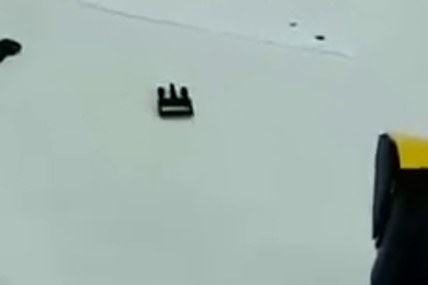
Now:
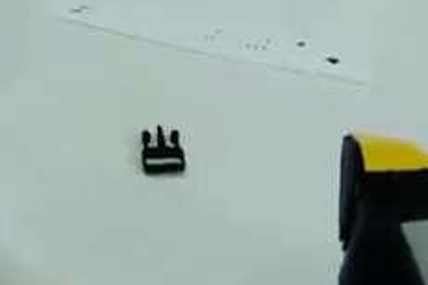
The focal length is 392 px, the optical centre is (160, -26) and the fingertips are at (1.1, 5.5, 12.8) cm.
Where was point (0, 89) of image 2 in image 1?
[29, 64]
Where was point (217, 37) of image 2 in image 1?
[223, 22]
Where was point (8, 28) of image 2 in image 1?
[28, 12]
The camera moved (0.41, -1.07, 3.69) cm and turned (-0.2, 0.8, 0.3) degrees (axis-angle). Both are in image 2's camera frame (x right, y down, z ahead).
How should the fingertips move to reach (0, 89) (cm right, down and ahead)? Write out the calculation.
Match in image 1: (29, 64)
Lens distortion: too large to triangulate
Estimated depth ≈ 22.2 cm
Right of the camera ≈ -9.9 cm
Down from the camera ≈ 7.2 cm
From the fingertips = (right, down, depth) - fingertips = (-9.9, 7.2, 22.2) - (1.1, 5.5, 12.8) = (-11.0, 1.7, 9.4) cm
Would closing now pinch that exact spot? no
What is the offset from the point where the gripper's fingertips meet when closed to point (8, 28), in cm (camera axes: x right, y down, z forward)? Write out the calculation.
Match in image 1: (28, 12)
Lens distortion: too large to triangulate
Estimated depth ≈ 31.4 cm
Right of the camera ≈ -12.9 cm
Down from the camera ≈ 4.6 cm
From the fingertips = (right, down, depth) - fingertips = (-12.9, 4.6, 31.4) - (1.1, 5.5, 12.8) = (-14.0, -0.9, 18.6) cm
Would closing now pinch that exact spot? no
